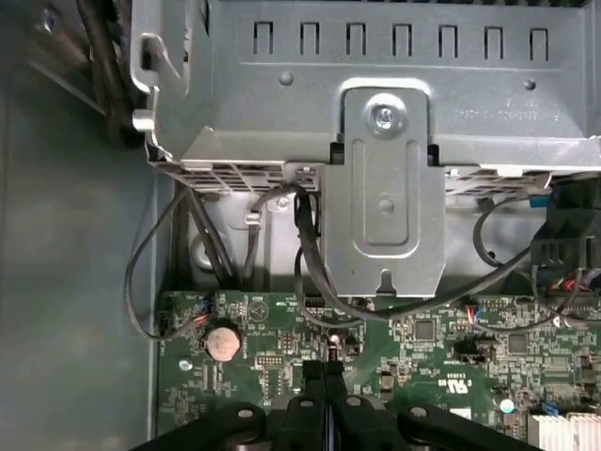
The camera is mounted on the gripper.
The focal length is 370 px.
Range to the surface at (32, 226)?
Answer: I'd estimate 118 millimetres.
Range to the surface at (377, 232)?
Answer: I'd estimate 148 millimetres.
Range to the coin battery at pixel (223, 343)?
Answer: I'd estimate 221 millimetres.
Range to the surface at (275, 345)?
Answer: I'd estimate 227 millimetres.
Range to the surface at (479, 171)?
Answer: I'd estimate 162 millimetres.
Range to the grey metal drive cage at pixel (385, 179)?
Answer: I'd estimate 149 millimetres.
